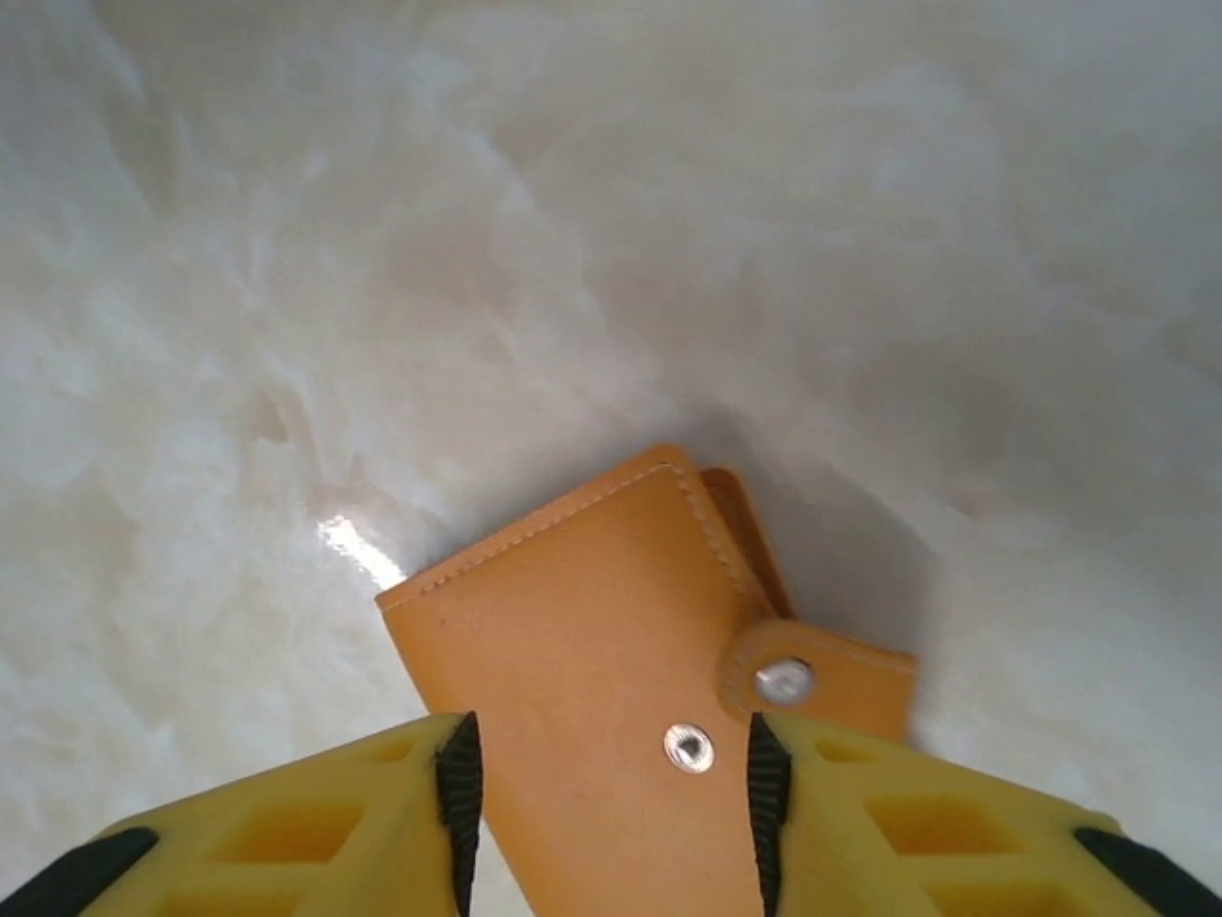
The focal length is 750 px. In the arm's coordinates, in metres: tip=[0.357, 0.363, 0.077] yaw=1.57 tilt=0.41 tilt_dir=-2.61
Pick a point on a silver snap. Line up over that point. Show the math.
Silver snap: pixel (690, 746)
Going straight down, the gripper lands at: (667, 637)
Gap right in the image ≈ 0.004 m
Gap up in the image ≈ -0.021 m
Image right, in the arm's axes = (cos(yaw), sin(yaw)) = (cos(1.57), sin(1.57)) = (0.001, 1.000)
Image up, in the arm's axes = (-sin(yaw), cos(yaw)) = (-1.000, 0.001)
Move = gap right × image right + gap up × image up = 0.004 × (0.001, 1.000) + (-0.021) × (-1.000, 0.001) = (0.021, 0.004) m
Goal = tip + move = (0.357, 0.363) + (0.021, 0.004) = (0.378, 0.367) m
Length of the move = √(0.021² + 0.004²) = 0.021 m
Lined up to begin with (within 0.02 m)? 0.021 ≥ 0.02, so no
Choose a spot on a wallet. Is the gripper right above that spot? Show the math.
Wallet: pixel (604, 631)
Going straight down, the gripper lands at: (667, 637)
Gap right in the image ≈ -0.012 m
Gap up in the image ≈ 0.000 m
Image right, in the arm's axes = (cos(yaw), sin(yaw)) = (cos(1.57), sin(1.57)) = (0.001, 1.000)
Image up, in the arm's axes = (-sin(yaw), cos(yaw)) = (-1.000, 0.001)
Move = gap right × image right + gap up × image up = -0.012 × (0.001, 1.000) + 0.000 × (-1.000, 0.001) = (0.000, -0.012) m
Goal = tip + move = (0.357, 0.363) + (0.000, -0.012) = (0.357, 0.351) m
Length of the move = √(0.000² + (-0.012)²) = 0.012 m
Lined up (within 0.02 m)? 0.012 < 0.02, so yes
